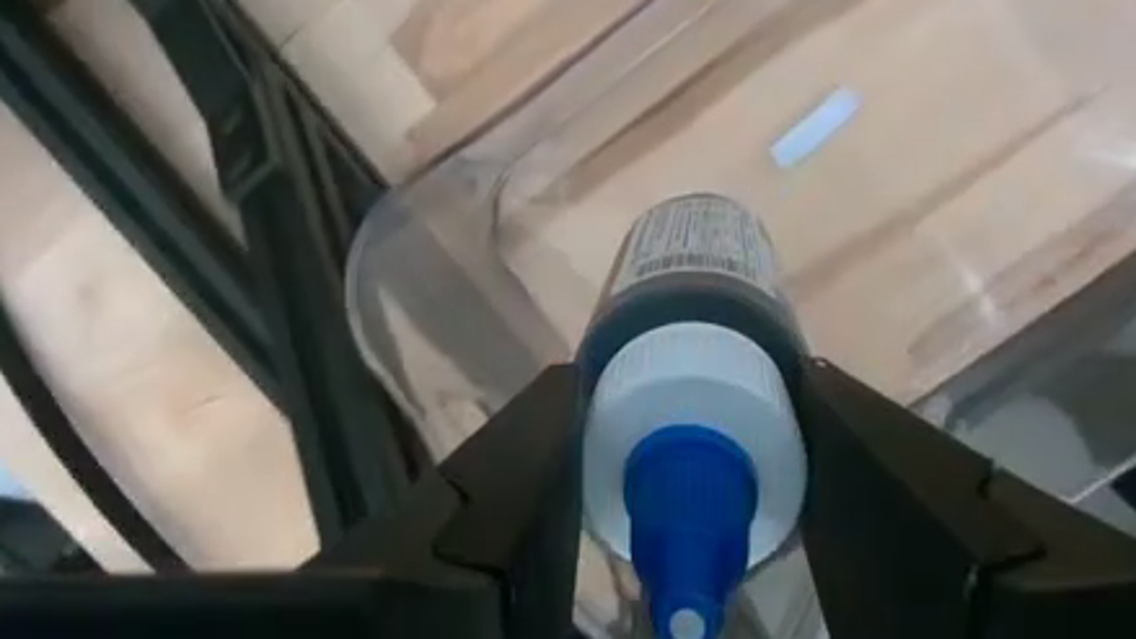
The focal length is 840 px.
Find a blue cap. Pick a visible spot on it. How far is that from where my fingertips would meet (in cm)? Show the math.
Where the fingertips would meet: at (694, 396), depth ≈ 11.0 cm
Blue cap: at (689, 474), depth ≈ 8.8 cm
Forward = object depth - fingertip depth = 8.8 - 11.0 = -2.2 cm
Right of the fingertips ≈ -0.2 cm
Down from the fingertips ≈ 0.5 cm
Distance = sqrt(forward^2 + right^2 + down^2) = sqrt((-2.2)^2 + (-0.2)^2 + 0.5^2) = 2.3 cm
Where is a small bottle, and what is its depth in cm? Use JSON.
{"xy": [694, 347], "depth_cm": 9.9}
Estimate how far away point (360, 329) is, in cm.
18.9
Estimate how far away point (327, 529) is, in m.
0.18
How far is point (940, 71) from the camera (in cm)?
28.2
